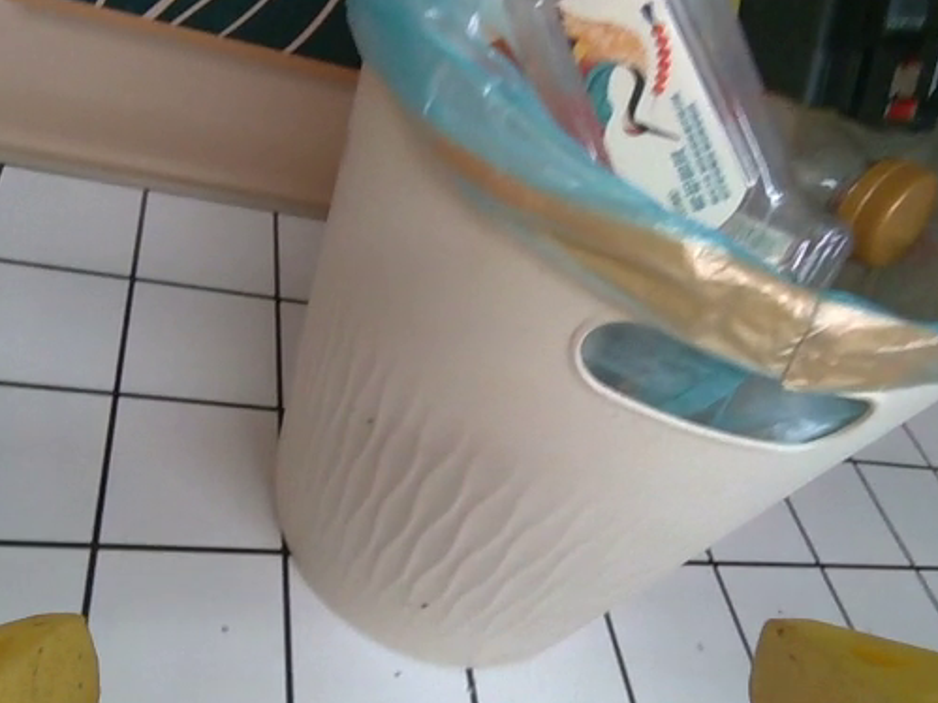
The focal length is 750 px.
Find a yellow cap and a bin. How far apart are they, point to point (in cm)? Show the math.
Yellow cap: at (888, 209), depth: about 27.4 cm
Bin: at (455, 435), depth: about 26.2 cm
Difference in the image plane: about 18.2 cm
Depth difference = 27.4 - 26.2 = 1.2 cm
Straight-line distance = sqrt(difference in the image plane^2 + depth difference^2) = sqrt(18.2^2 + 1.2^2) = 18.2 cm
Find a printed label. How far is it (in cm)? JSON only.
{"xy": [662, 87], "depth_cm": 20.6}
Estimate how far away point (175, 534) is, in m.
0.40
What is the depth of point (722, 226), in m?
0.21
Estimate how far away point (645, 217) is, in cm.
17.4
